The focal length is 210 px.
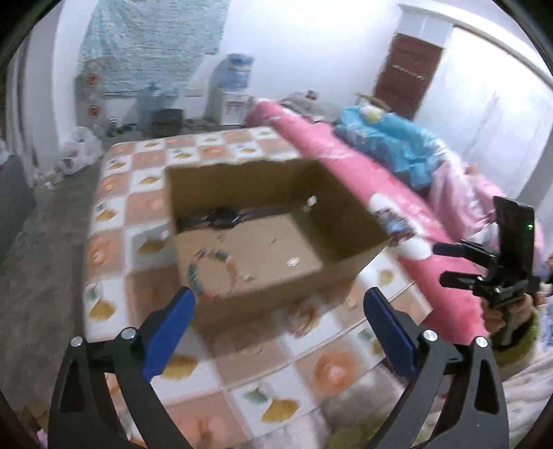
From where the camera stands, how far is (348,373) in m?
0.251

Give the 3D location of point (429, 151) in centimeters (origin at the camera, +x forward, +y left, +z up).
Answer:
(68.4, -65.0, 34.7)

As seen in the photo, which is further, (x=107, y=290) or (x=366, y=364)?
(x=366, y=364)

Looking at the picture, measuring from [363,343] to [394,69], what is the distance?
3.327 m

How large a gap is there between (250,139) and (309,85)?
2007 millimetres

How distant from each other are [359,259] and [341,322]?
11.0 cm

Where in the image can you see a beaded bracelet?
(211, 273)

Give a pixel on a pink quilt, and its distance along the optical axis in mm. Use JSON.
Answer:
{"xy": [363, 173], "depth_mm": 622}

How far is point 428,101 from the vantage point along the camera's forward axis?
178.5 cm

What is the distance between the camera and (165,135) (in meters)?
1.470

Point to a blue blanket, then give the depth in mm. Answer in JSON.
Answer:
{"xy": [391, 142], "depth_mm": 693}

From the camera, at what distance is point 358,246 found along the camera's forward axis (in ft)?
1.186

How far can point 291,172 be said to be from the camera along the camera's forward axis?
0.408m

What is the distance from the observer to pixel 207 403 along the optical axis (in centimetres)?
18.5

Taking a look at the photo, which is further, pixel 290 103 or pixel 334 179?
pixel 290 103

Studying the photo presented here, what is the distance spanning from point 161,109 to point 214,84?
584 millimetres

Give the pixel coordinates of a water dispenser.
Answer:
(232,90)

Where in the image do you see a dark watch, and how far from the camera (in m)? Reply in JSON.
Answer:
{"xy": [225, 218], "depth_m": 0.375}

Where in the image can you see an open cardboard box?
(346, 256)

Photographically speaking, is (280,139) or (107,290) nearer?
(107,290)

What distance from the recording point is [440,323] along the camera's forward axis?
35.6 centimetres

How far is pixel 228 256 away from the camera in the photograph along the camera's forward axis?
1.120 feet

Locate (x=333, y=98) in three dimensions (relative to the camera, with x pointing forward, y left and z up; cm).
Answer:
(229.0, -73.7, 173.2)
